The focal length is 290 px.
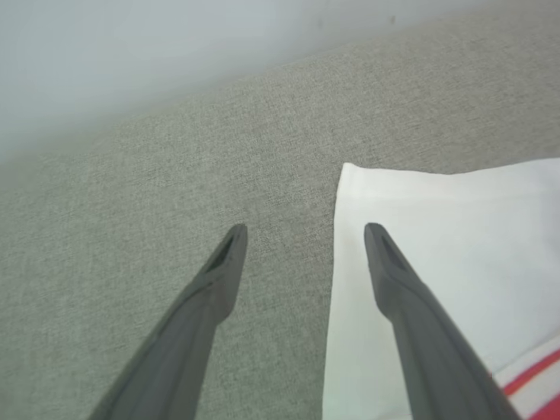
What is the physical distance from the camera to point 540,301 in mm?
108

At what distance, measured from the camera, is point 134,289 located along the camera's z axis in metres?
0.14

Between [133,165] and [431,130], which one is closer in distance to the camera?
[431,130]

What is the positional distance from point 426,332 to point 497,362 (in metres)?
0.08

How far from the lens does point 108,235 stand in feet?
0.52

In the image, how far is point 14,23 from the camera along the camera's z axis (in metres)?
0.26

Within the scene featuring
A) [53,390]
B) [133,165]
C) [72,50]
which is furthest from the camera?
[72,50]

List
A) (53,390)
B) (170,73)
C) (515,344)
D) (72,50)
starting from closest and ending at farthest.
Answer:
(515,344), (53,390), (72,50), (170,73)

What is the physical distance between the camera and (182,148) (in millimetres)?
176

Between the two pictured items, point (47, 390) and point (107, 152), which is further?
point (107, 152)

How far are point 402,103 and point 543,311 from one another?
0.407 feet

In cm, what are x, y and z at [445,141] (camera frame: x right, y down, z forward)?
(8.8, -3.6, 14.5)

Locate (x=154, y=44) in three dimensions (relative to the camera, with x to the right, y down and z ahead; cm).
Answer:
(-12.8, -17.1, 30.7)

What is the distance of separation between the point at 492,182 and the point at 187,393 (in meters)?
0.15

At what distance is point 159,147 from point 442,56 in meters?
0.18

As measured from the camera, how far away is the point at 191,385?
0.07 m

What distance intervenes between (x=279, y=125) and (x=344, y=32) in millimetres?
268

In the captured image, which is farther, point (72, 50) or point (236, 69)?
point (236, 69)

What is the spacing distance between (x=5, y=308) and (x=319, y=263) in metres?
0.17

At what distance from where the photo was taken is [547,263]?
0.11m

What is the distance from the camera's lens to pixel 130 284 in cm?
14.3

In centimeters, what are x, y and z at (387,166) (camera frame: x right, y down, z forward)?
(5.6, -2.2, 14.5)

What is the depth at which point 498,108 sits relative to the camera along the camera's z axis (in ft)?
0.49
